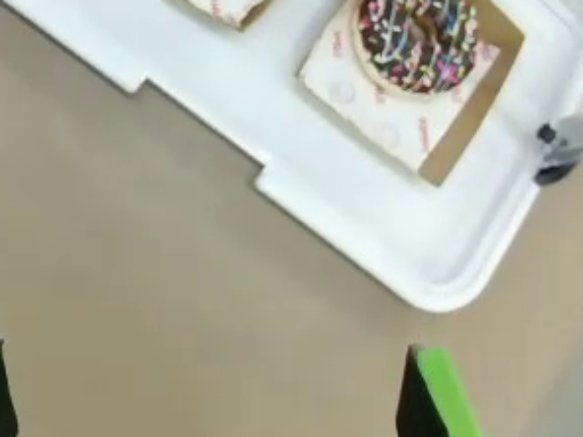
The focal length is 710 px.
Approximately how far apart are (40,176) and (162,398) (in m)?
0.172

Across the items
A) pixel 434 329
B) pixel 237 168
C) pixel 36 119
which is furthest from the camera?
pixel 434 329

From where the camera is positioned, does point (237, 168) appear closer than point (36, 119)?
No

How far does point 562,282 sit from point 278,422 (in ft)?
0.838

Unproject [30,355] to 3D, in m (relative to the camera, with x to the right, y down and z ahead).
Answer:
(-0.171, 0.094, 0.450)

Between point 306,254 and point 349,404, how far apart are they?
115 mm

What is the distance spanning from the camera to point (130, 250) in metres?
0.468

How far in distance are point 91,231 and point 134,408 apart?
12.5cm

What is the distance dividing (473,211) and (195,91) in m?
0.220

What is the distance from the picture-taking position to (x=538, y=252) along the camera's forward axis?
555 millimetres

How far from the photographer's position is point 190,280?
47.9cm

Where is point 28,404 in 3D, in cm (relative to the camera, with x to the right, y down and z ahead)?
(-17.3, 12.9, 44.9)

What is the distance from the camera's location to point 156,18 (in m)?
0.462

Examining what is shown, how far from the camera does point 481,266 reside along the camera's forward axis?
50.9 centimetres

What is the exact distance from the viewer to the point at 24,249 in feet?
1.472

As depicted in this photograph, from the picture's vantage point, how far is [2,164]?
1.458 ft

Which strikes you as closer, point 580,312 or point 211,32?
point 211,32

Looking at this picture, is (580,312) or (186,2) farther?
(580,312)

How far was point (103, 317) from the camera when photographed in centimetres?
46.3

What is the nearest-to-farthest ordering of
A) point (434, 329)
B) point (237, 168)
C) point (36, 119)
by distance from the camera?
point (36, 119) → point (237, 168) → point (434, 329)

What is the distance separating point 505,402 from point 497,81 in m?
0.248

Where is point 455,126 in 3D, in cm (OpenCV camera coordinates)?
(12.2, -6.5, 51.4)

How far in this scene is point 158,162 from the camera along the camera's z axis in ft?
1.549
